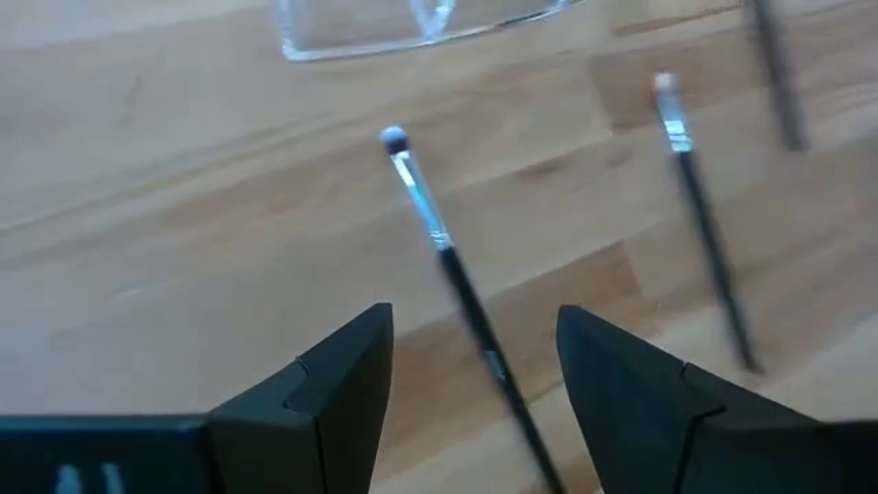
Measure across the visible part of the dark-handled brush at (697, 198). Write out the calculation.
Actual span ~ 14.2 cm
Edges: (661, 73), (744, 363)
Span in pixels = sqrt((744 - 661)**2 + (363 - 73)**2) = 302 px
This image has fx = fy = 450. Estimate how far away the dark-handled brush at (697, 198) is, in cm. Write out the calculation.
Depth = focal length * actual span / span in pixels = 450 * 14.2 / 302 = 21.2 cm
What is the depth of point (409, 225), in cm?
16.8
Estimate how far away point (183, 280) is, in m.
0.145
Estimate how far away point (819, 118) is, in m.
0.238
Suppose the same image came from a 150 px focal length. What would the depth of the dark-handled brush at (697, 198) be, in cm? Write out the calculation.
Depth = focal length * actual span / span in pixels = 150 * 14.2 / 302 = 7.1 cm
